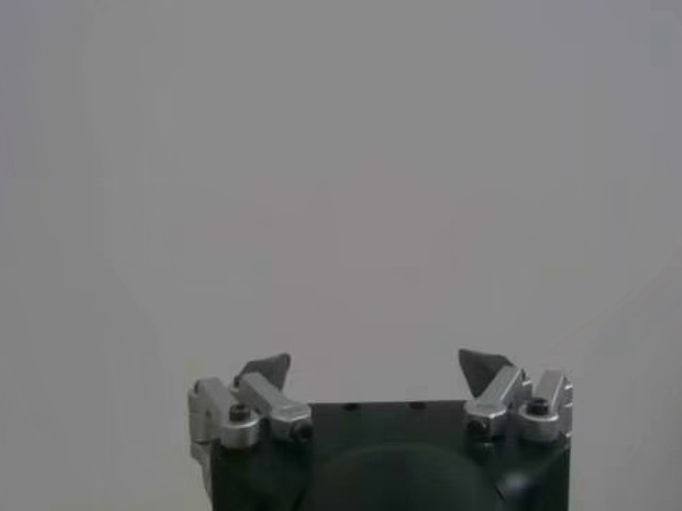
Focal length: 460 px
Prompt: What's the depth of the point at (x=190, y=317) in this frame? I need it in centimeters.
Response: 47.5cm

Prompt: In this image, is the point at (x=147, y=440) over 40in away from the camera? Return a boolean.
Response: false

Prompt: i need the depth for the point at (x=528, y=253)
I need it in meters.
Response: 0.473m

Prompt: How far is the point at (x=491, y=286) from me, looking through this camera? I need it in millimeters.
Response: 468mm

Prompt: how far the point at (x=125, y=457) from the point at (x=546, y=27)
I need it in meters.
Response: 0.632m

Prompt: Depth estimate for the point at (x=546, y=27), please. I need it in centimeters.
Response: 49.0cm

